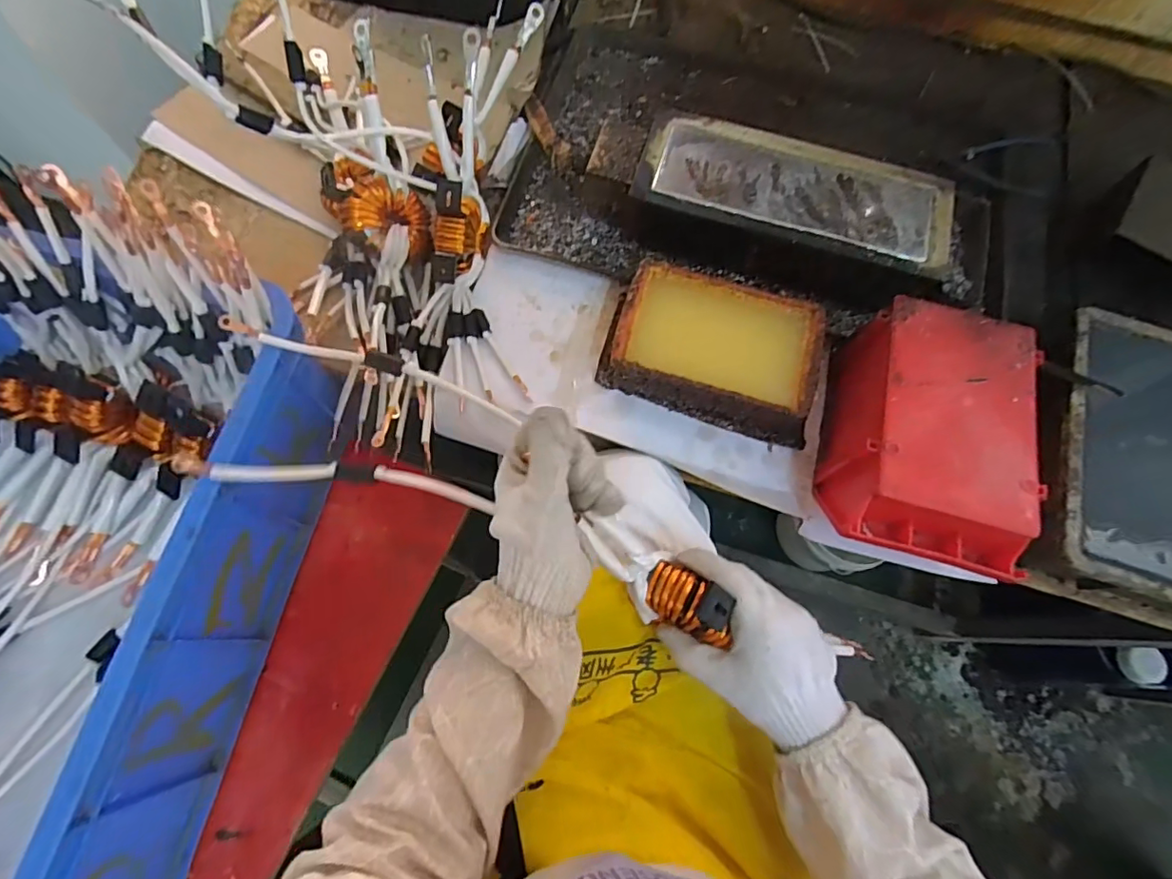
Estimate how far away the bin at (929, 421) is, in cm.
51.6
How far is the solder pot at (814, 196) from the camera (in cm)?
62.5
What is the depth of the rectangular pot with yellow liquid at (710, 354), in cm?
57.3
